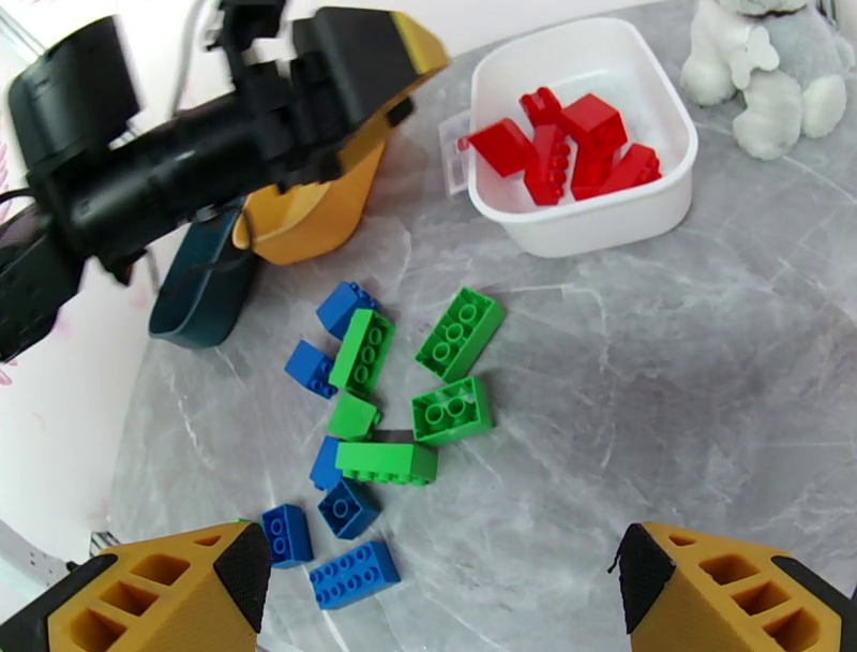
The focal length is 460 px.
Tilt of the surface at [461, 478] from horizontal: 0°
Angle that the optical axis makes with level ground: 48°
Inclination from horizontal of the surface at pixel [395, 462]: 1°
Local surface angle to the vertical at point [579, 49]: 10°
